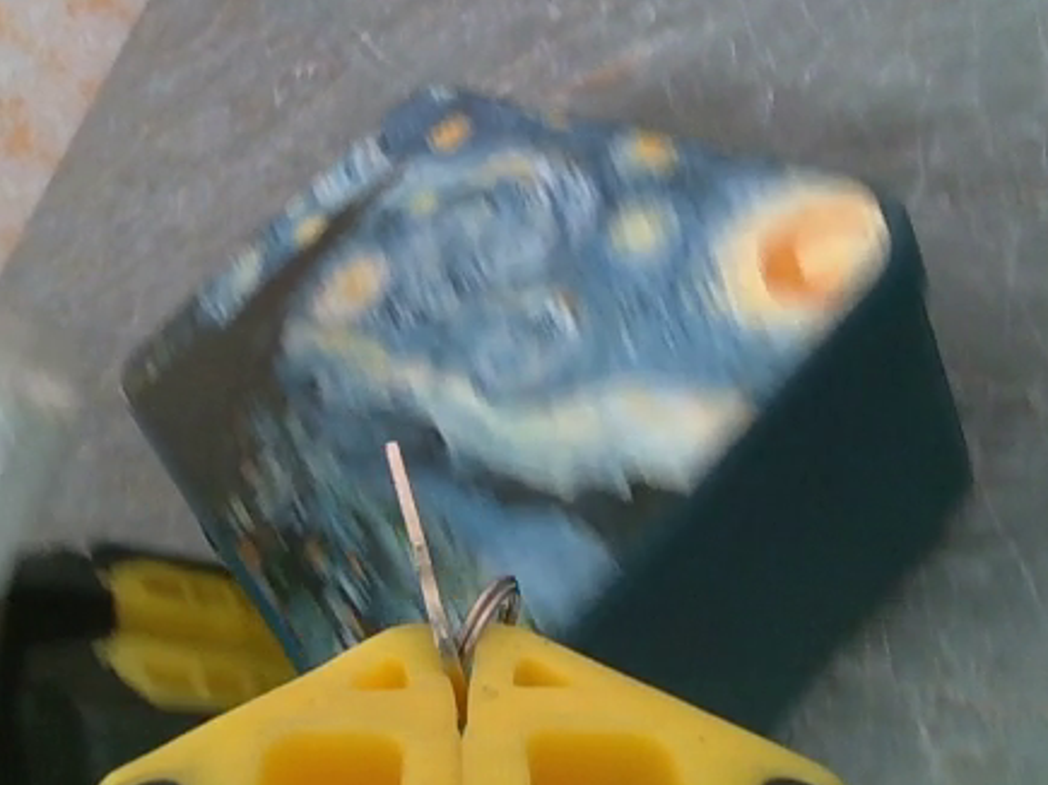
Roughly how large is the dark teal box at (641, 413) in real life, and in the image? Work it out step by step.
Real span ≈ 21.0 cm
Endpoints: (144, 346), (968, 458)
Span in the image = √((968 - 144)² + (458 - 346)²) = 832 px
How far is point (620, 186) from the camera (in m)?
0.200
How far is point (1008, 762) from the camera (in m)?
0.182
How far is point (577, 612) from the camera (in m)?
0.142
